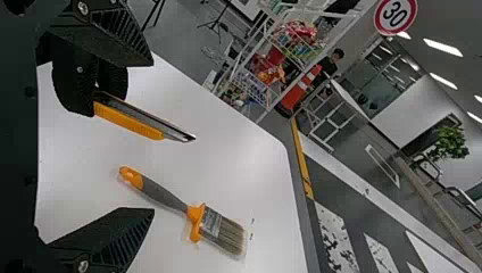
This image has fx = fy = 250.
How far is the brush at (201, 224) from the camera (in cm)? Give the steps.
True size ≈ 20.9 cm
Opposite edges: (130, 184), (245, 249)
Size in pixels = √((245 - 130)² + (249 - 184)²) = 132 px
Distance from the camera = focal length · true size / size in pixels = 250 · 20.9 / 132 = 39.6 cm
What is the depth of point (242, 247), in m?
0.41
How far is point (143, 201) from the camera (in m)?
0.36
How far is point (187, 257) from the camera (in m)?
0.34
